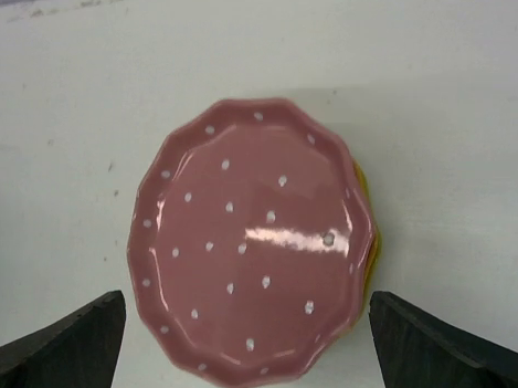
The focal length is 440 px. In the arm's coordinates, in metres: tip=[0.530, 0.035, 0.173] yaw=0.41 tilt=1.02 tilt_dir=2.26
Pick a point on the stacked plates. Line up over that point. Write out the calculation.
Stacked plates: pixel (254, 257)
Spot straight below the gripper: (332, 294)
Error right in the image ~ -0.051 m
Error up in the image ~ 0.024 m
Image right, in the arm's axes = (cos(yaw), sin(yaw)) = (cos(0.41), sin(0.41)) = (0.917, 0.399)
Image up, in the arm's axes = (-sin(yaw), cos(yaw)) = (-0.399, 0.917)
Move = error right * image right + error up * image up = -0.051 * (0.917, 0.399) + 0.024 * (-0.399, 0.917) = (-0.056, 0.002) m
New position = tip + move = (0.530, 0.035) + (-0.056, 0.002) = (0.474, 0.037) m
Distance to move = sqrt((-0.056)**2 + 0.002**2) = 0.056 m
Lined up already (within 0.02 m)? 0.056 >= 0.02, so no
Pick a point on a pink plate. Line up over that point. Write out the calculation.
Pink plate: pixel (247, 227)
Spot straight below the gripper: (332, 294)
Error right in the image ~ -0.054 m
Error up in the image ~ 0.044 m
Image right, in the arm's axes = (cos(yaw), sin(yaw)) = (cos(0.41), sin(0.41)) = (0.917, 0.399)
Image up, in the arm's axes = (-sin(yaw), cos(yaw)) = (-0.399, 0.917)
Move = error right * image right + error up * image up = -0.054 * (0.917, 0.399) + 0.044 * (-0.399, 0.917) = (-0.067, 0.019) m
New position = tip + move = (0.530, 0.035) + (-0.067, 0.019) = (0.463, 0.054) m
Distance to move = sqrt((-0.067)**2 + 0.019**2) = 0.070 m
Lined up already (within 0.02 m)? 0.070 >= 0.02, so no
